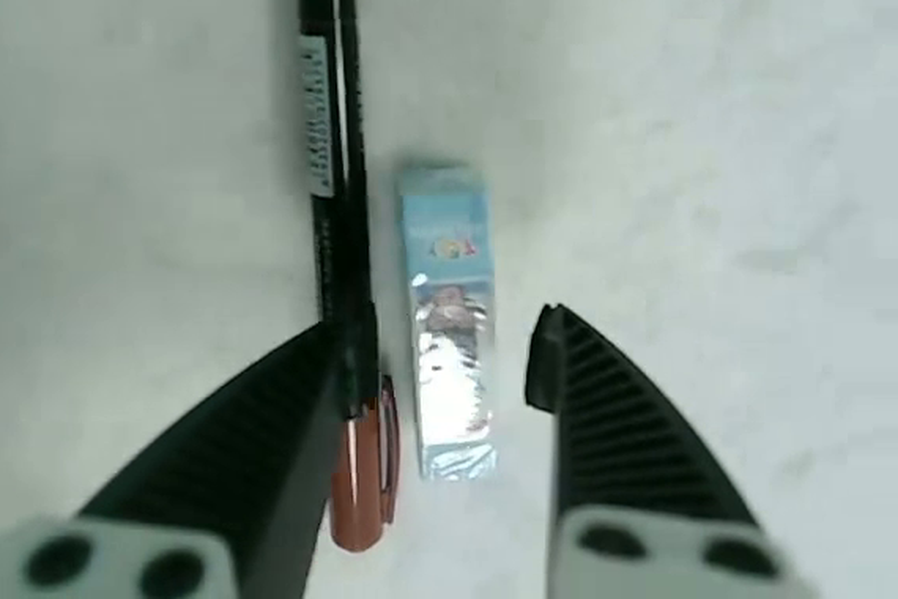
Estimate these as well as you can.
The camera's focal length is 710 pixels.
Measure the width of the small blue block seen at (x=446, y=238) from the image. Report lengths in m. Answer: 0.017m or so.
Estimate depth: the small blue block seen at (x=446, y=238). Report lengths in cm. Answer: 14.1cm.
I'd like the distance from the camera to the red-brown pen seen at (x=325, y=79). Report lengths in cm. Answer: The depth is 13.1cm.
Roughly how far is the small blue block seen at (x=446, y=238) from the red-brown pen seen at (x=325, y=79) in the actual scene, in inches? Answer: I get 1.5in.
